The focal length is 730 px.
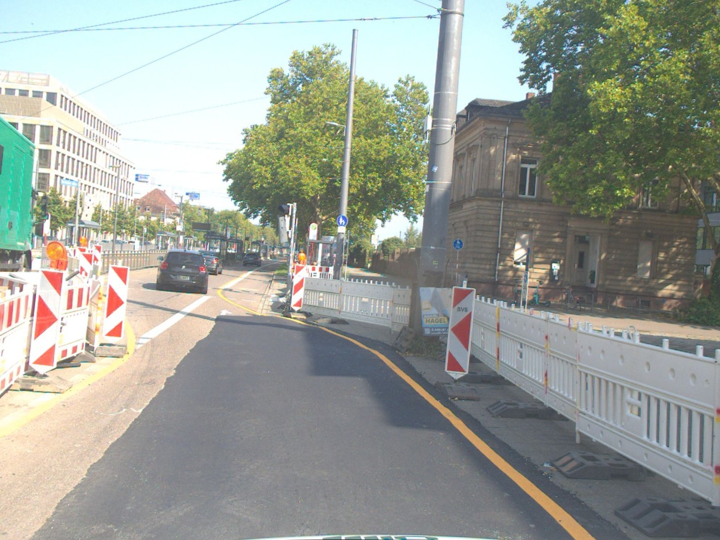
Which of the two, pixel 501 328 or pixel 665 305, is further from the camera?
pixel 665 305

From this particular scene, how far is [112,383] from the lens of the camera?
28.7ft

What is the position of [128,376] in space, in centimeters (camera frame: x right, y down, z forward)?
(-297, 131, 927)

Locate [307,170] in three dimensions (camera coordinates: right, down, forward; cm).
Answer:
(-386, -691, 5283)

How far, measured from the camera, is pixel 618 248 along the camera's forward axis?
138 ft

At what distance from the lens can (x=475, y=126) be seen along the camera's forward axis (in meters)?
43.3

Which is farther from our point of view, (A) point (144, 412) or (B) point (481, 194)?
(B) point (481, 194)

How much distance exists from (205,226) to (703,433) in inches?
2539

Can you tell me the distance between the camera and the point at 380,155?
56.7m

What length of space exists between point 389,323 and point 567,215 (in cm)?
2776

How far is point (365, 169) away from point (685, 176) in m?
27.2

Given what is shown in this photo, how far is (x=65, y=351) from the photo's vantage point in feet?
30.3

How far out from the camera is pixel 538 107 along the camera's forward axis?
43.1m

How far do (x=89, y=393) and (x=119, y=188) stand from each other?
86.3ft

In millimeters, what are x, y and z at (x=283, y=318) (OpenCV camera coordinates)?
(-1828, 1114, 17298)

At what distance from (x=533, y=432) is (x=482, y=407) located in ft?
4.31

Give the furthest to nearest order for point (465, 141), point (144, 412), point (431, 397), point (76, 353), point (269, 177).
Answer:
point (269, 177)
point (465, 141)
point (76, 353)
point (431, 397)
point (144, 412)

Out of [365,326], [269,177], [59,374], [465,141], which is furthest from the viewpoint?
[269,177]

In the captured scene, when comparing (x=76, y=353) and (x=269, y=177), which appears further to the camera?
(x=269, y=177)

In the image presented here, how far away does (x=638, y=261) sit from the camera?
4261 cm

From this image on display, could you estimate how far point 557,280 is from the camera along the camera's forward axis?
138 ft

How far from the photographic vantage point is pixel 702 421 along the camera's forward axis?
5.15 meters

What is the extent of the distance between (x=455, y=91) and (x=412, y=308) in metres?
3.77
